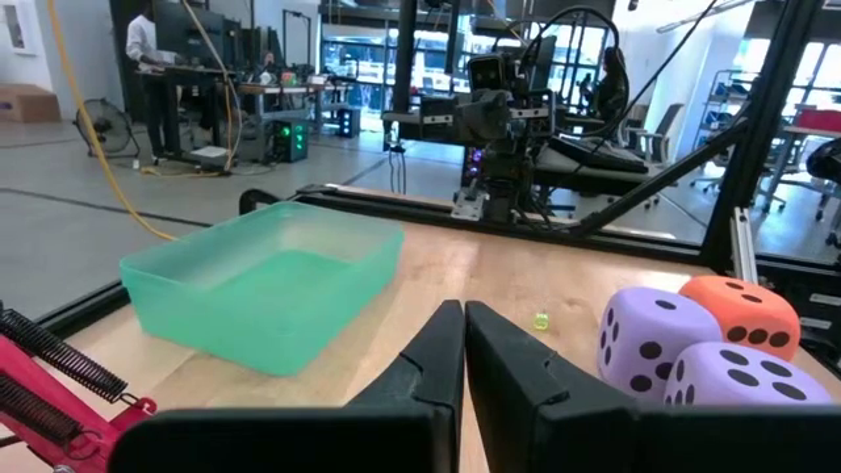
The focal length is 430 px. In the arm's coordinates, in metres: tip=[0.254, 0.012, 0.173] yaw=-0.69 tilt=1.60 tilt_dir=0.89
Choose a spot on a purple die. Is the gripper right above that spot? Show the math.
Purple die: pixel (728, 373)
Spot straight below the gripper: below the image
Offset right in the image ≈ 0.202 m
Offset up in the image ≈ 0.140 m
Image right, in the arm's axes = (cos(yaw), sin(yaw)) = (cos(-0.69), sin(-0.69)) = (0.771, -0.637)
Image up, in the arm's axes = (-sin(yaw), cos(yaw)) = (0.637, 0.771)
Move = offset right × image right + offset up × image up = 0.202 × (0.771, -0.637) + 0.140 × (0.637, 0.771) = (0.245, -0.021) m
Target = tip + move = (0.254, 0.012) + (0.245, -0.021) = (0.499, -0.009) m
Distance to move = √(0.245² + (-0.021)²) = 0.246 m
Lined up (within 0.02 m)? 0.246 ≥ 0.02, so no
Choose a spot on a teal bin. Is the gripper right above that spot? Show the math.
Teal bin: pixel (252, 289)
Spot straight below the gripper: below the image
Offset right in the image ≈ -0.187 m
Offset up in the image ≈ 0.340 m
Image right, in the arm's axes = (cos(yaw), sin(yaw)) = (cos(-0.69), sin(-0.69)) = (0.771, -0.637)
Image up, in the arm's axes = (-sin(yaw), cos(yaw)) = (0.637, 0.771)
Move = offset right × image right + offset up × image up = -0.187 × (0.771, -0.637) + 0.340 × (0.637, 0.771) = (0.072, 0.381) m
Target = tip + move = (0.254, 0.012) + (0.072, 0.381) = (0.326, 0.393) m
Distance to move = √(0.072² + 0.381²) = 0.388 m
Lined up (within 0.02 m)? 0.388 ≥ 0.02, so no
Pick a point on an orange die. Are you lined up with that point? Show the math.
Orange die: pixel (757, 319)
Spot straight below the gripper: below the image
Offset right in the image ≈ 0.286 m
Offset up in the image ≈ 0.224 m
Image right, in the arm's axes = (cos(yaw), sin(yaw)) = (cos(-0.69), sin(-0.69)) = (0.771, -0.637)
Image up, in the arm's axes = (-sin(yaw), cos(yaw)) = (0.637, 0.771)
Move = offset right × image right + offset up × image up = 0.286 × (0.771, -0.637) + 0.224 × (0.637, 0.771) = (0.363, -0.009) m
Target = tip + move = (0.254, 0.012) + (0.363, -0.009) = (0.617, 0.003) m
Distance to move = √(0.363² + (-0.009)²) = 0.363 m
Lined up (within 0.02 m)? 0.363 ≥ 0.02, so no
